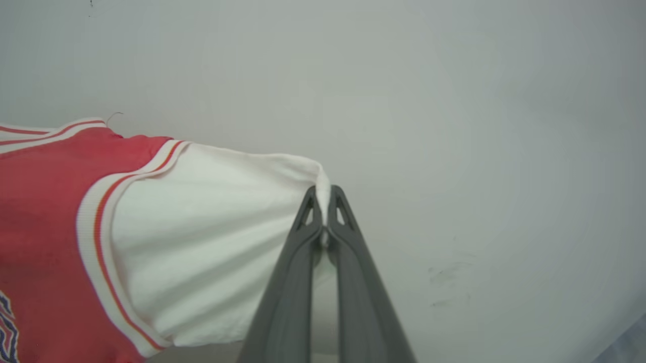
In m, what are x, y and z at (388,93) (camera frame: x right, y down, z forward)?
(0.091, -0.115, 0.331)

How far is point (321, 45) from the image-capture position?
1.030ft

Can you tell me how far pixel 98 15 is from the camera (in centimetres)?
31.5

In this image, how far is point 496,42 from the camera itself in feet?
0.975

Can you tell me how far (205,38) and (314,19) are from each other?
14.6 centimetres

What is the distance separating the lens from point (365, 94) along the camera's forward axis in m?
0.334

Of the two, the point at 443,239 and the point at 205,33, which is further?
the point at 443,239

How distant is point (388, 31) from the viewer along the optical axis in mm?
304

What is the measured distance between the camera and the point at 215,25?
12.41 inches

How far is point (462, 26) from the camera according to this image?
29.5 centimetres

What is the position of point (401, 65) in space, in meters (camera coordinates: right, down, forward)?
(0.104, -0.147, 0.316)

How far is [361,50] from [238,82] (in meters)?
0.170

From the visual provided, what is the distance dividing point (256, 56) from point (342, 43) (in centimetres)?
11.4

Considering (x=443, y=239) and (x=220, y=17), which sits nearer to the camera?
(x=220, y=17)

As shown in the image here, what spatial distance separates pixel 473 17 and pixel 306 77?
0.218 metres

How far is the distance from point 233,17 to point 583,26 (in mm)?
437

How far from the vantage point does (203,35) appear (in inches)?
12.58

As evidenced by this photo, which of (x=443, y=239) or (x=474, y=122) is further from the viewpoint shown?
(x=443, y=239)

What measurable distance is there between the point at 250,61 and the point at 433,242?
0.398 metres

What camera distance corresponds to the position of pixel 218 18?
31.1cm

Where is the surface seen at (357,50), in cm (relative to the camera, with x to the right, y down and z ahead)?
(4.6, -16.4, 31.4)
